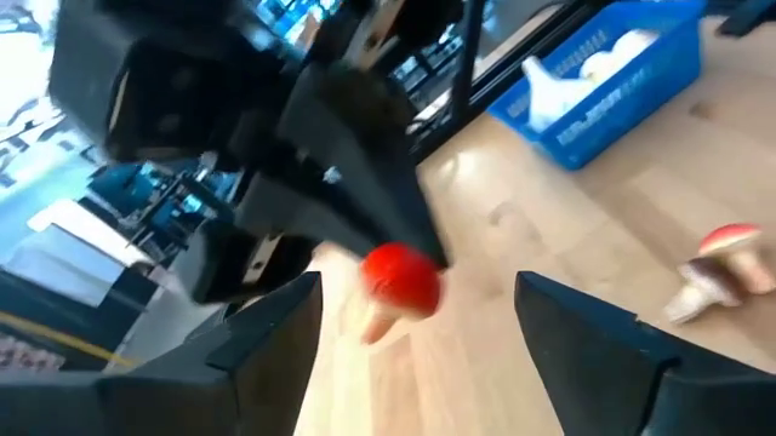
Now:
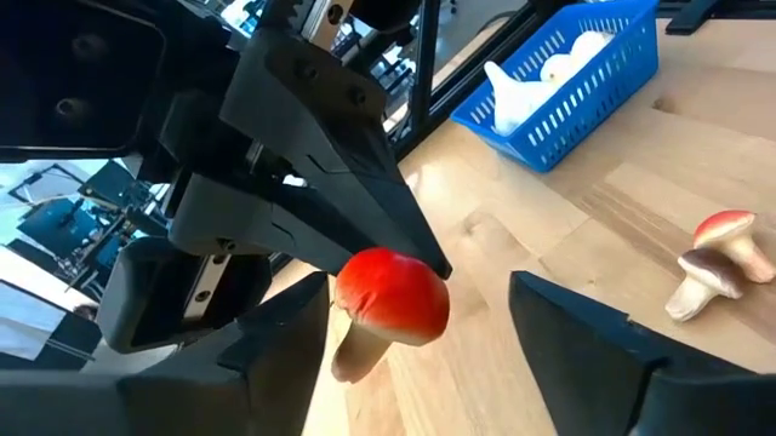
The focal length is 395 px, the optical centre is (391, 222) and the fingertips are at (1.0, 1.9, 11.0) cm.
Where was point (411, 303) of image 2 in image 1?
[413, 290]
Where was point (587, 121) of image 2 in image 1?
[620, 124]
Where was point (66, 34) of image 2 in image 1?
[167, 72]
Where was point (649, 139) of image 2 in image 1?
[680, 145]
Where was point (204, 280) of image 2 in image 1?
[260, 253]
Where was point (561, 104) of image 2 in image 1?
[594, 106]
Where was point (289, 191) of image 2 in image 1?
[327, 189]
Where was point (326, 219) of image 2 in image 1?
[356, 216]
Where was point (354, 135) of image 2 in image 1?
[382, 147]
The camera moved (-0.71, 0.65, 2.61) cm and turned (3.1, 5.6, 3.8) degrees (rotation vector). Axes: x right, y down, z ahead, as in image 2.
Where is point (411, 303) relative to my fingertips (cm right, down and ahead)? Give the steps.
Same point in image 1: (413, 290)
Lens distortion: small
Without the rotation = (413, 290) rotated by (-3.1, -5.6, -3.8) degrees = (380, 312)
Parallax in x = 380 − 411 = -31 px
Pixels from centre = 380 − 391 = -11 px
Depth = (focal length × move right − pixels from centre × move ahead) / parallax = (395 × (-0.71) − (-11) × 2.61) / (-31) = (-280.45 − (-28.71)) / (-31) = -251.74 / (-31) = 8.1 cm
Right of the camera = (x − centre x) × depth / focal length = (411 − 391) × 8.1 / 395 = 0.4 cm
Down from the camera = (y − centre y) × depth / focal length = (303 − 222) × 8.1 / 395 = 1.7 cm
From the fingertips = (right, down, depth) − fingertips = (0.4, 1.7, 8.1) − (1.0, 1.9, 11.0) = (-0.6, -0.2, -2.9) cm
Between the fingers? maybe
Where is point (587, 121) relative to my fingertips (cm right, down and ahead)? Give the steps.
Same point in image 1: (620, 124)
Lens distortion: small
Without the rotation = (620, 124) rotated by (-3.1, -5.6, -3.8) degrees = (563, 138)
Parallax in x = 563 − 587 = -24 px
Pixels from centre = 563 − 391 = 172 px
Depth = (focal length × move right − pixels from centre × move ahead) / parallax = (395 × (-0.71) − 172 × 2.61) / (-24) = (-280.45 − 448.92) / (-24) = -729.37 / (-24) = 30.4 cm
Right of the camera ≈ 15.3 cm
Down from the camera ≈ -7.8 cm
From the fingertips = (right, down, depth) − fingertips = (15.3, -7.8, 30.4) − (1.0, 1.9, 11.0) = (14.3, -9.7, 19.4) cm
Between the fingers? no
